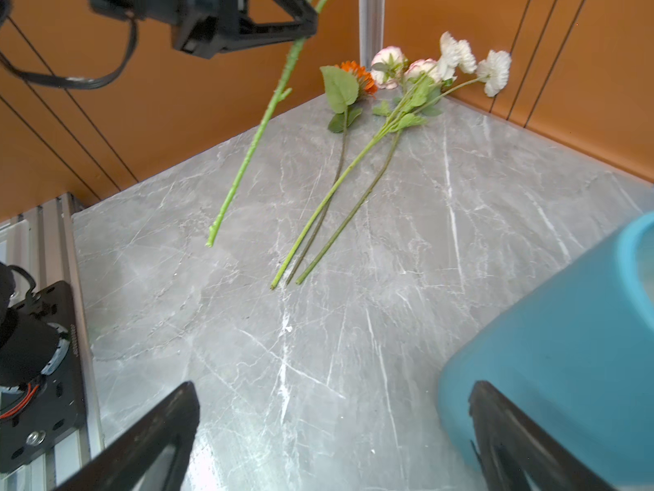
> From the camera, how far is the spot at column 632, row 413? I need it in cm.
about 9.0cm
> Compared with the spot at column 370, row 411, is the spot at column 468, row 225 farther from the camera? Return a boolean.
true
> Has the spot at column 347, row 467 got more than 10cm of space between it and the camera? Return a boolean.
true
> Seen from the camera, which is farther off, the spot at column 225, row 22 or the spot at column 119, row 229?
the spot at column 119, row 229
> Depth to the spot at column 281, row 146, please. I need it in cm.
about 52.9cm
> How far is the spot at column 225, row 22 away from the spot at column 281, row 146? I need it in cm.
about 36.0cm
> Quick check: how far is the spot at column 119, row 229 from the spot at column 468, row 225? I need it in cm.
about 52.8cm
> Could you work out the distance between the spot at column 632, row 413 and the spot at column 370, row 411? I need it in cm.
about 20.7cm
